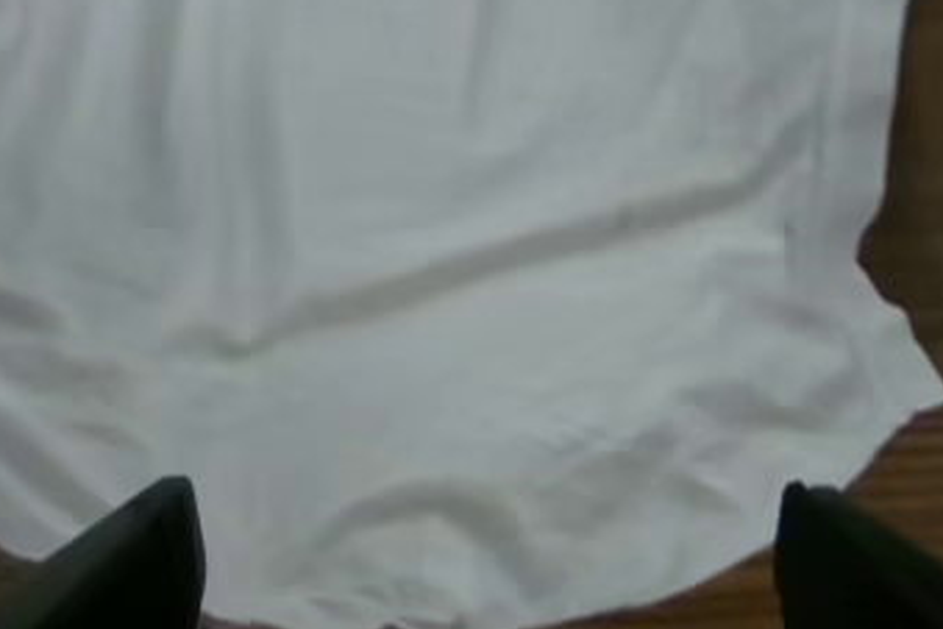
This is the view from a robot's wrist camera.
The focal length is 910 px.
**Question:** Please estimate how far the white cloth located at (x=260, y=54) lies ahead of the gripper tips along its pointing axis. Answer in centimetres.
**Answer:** The white cloth located at (x=260, y=54): 21.7 centimetres.

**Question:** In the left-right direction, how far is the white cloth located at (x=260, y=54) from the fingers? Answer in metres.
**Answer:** Just about 0.084 metres to the left.

